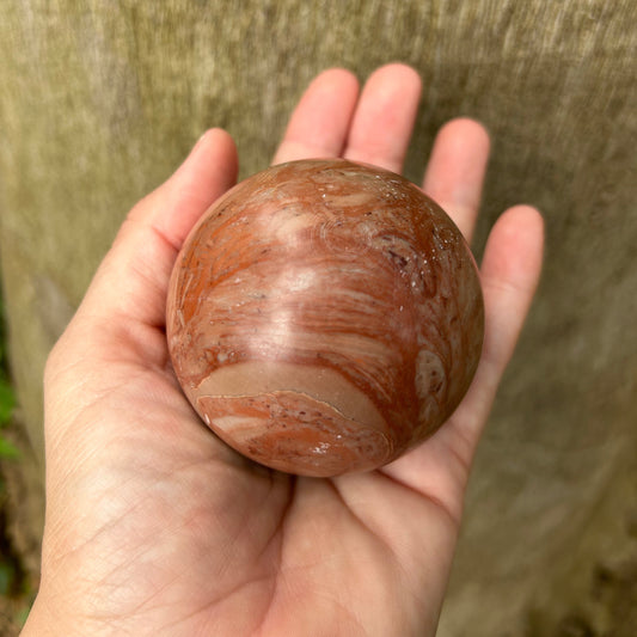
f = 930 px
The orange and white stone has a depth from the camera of 19 centimetres.
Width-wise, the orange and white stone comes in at 7 centimetres.
